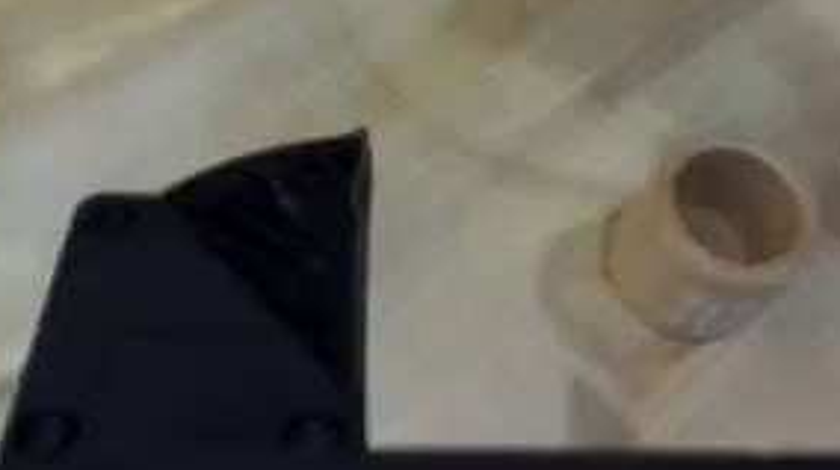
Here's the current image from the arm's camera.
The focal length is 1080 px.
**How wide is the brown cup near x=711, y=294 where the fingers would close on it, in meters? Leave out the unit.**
0.051

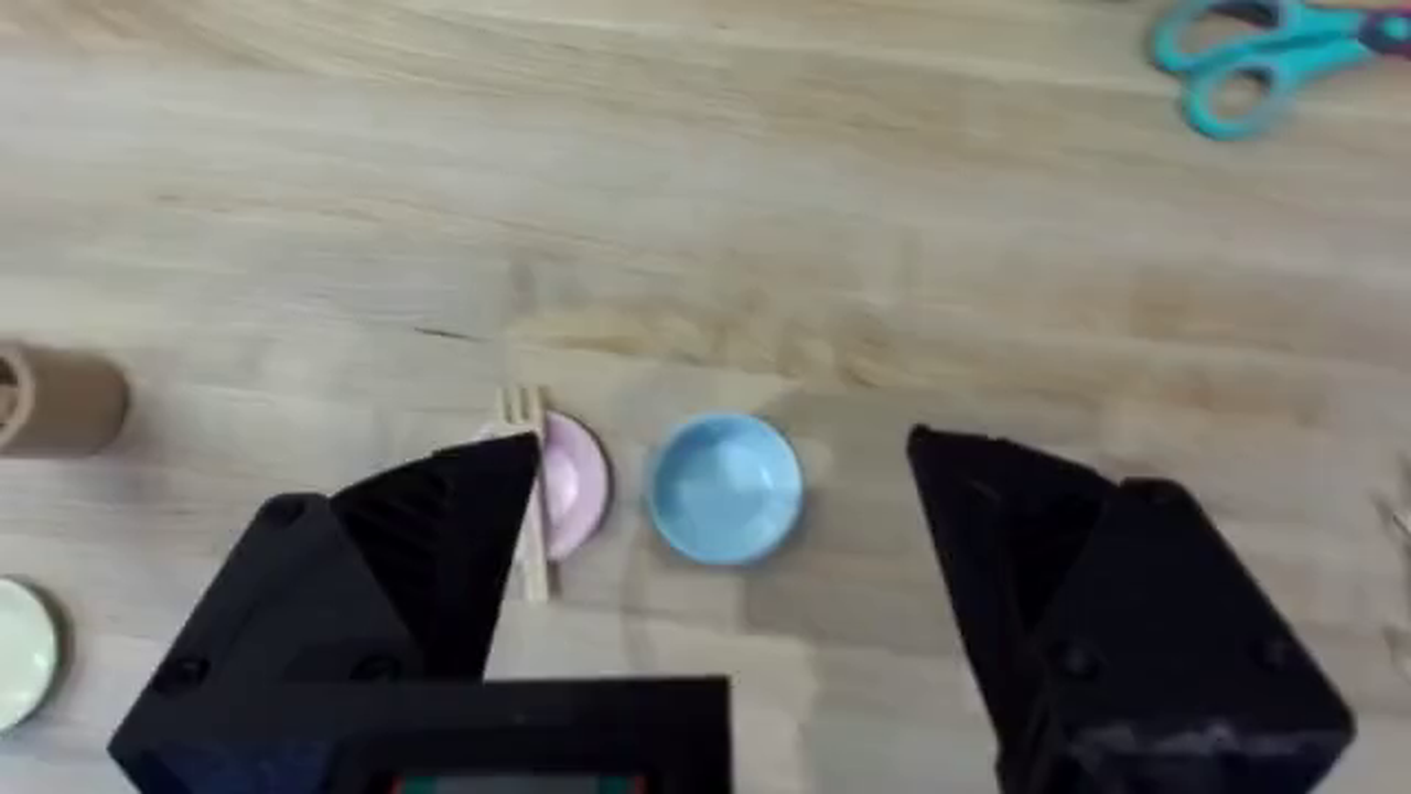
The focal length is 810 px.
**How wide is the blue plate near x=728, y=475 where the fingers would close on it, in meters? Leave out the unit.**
0.079

